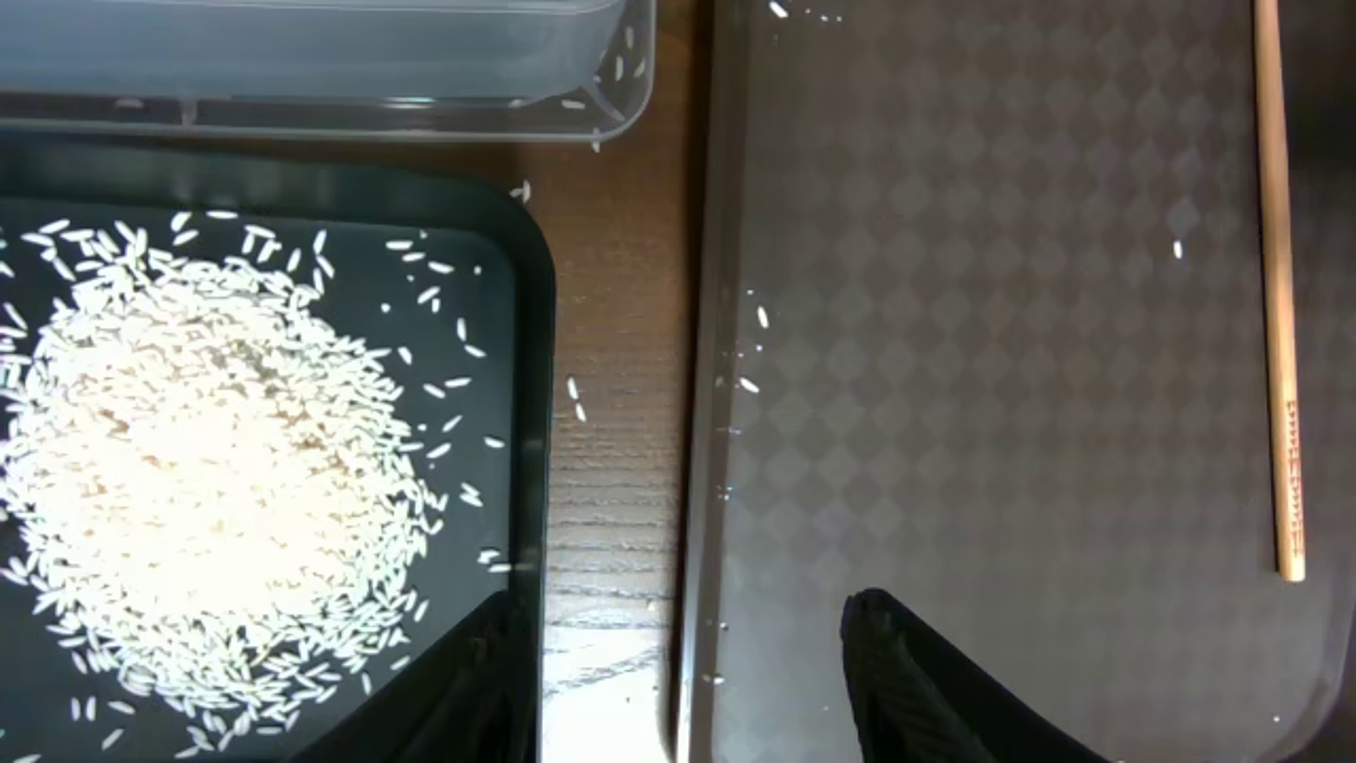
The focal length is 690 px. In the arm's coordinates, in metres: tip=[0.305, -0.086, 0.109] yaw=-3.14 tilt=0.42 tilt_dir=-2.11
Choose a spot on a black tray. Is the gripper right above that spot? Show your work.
Black tray: pixel (96, 183)
Where the gripper would land: (591, 452)
Gap right in the image ≈ -0.126 m
Gap up in the image ≈ 0.074 m
Image right, in the arm's axes = (cos(yaw), sin(yaw)) = (cos(-3.14), sin(-3.14)) = (-1.000, -0.002)
Image up, in the arm's axes = (-sin(yaw), cos(yaw)) = (0.002, -1.000)
Move = gap right * image right + gap up * image up = -0.126 * (-1.000, -0.002) + 0.074 * (0.002, -1.000) = (0.126, -0.074) m
New position = tip + move = (0.305, -0.086) + (0.126, -0.074) = (0.431, -0.160) m
Distance to move = sqrt(0.126^2 + (-0.074)^2) = 0.146 m
Lined up (within 0.02 m)? 0.146 >= 0.02, so no
